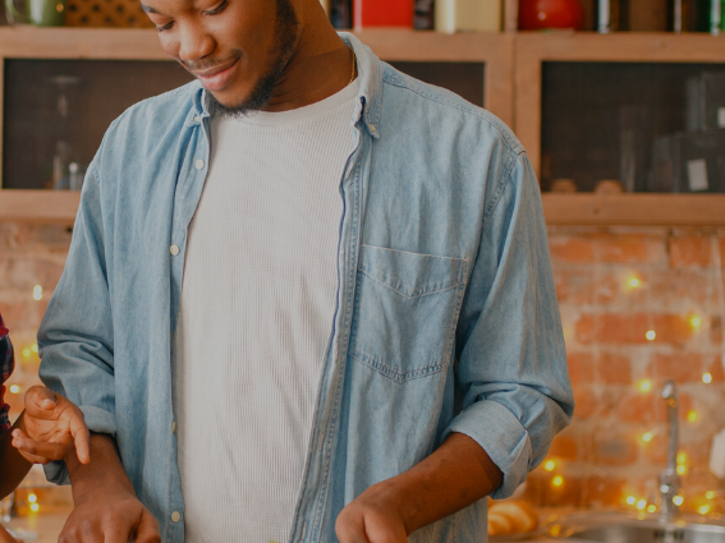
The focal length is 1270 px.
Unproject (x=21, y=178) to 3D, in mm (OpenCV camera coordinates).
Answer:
(-692, -190, 2526)

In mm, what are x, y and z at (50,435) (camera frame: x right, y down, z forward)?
(-303, 159, 1207)

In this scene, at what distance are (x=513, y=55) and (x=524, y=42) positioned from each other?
0.04 m

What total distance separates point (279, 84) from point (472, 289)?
1.01ft

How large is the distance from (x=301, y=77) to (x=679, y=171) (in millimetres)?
1462

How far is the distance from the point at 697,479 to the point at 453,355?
179 cm

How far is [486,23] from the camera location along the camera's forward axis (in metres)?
2.62

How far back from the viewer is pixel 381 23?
2.59 meters

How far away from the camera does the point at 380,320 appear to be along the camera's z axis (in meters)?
1.34

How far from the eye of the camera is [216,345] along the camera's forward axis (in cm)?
133

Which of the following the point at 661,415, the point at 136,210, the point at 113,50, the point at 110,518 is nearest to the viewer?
the point at 110,518

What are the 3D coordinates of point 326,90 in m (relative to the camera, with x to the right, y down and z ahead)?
(-0.04, -0.20, 1.43)

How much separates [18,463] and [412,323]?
46cm

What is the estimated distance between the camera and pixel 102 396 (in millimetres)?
1387

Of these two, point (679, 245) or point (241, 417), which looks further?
point (679, 245)

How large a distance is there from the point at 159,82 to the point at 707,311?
135 centimetres

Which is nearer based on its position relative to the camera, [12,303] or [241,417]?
[241,417]

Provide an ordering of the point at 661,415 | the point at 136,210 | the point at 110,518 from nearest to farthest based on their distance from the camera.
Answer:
1. the point at 110,518
2. the point at 136,210
3. the point at 661,415

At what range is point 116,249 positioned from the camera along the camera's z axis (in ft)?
4.68

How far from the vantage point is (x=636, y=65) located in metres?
2.69

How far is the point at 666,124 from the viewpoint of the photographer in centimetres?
270

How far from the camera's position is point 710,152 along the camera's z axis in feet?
8.89

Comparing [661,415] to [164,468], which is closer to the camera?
[164,468]
